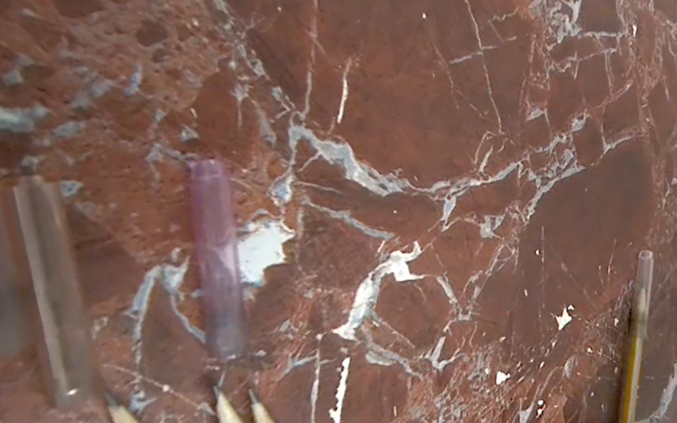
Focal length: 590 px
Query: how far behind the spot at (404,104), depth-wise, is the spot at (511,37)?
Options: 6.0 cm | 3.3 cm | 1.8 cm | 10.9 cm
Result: 3.3 cm
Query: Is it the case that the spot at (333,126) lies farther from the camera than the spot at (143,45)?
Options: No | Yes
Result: Yes
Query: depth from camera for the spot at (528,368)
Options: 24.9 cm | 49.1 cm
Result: 24.9 cm
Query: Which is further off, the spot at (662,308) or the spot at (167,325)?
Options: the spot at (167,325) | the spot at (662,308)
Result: the spot at (662,308)
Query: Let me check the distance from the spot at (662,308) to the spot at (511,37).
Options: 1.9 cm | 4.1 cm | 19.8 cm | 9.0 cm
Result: 19.8 cm
